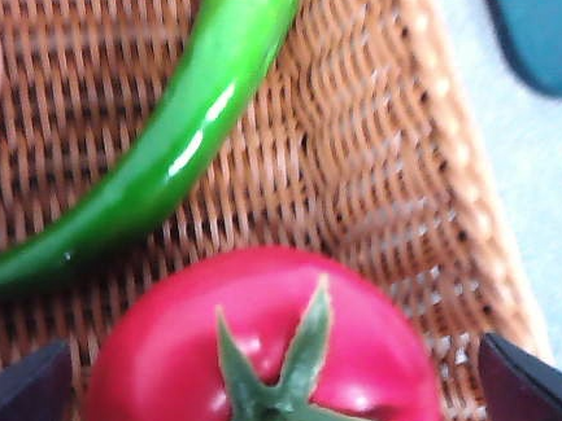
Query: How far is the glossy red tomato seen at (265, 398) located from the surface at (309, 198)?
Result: About 10.1cm
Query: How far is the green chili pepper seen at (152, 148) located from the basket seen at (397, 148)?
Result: About 7.4cm
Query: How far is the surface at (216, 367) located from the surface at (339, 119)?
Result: About 10.6cm
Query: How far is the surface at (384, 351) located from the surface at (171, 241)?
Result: About 9.1cm
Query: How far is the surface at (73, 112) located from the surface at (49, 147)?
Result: About 1.5cm
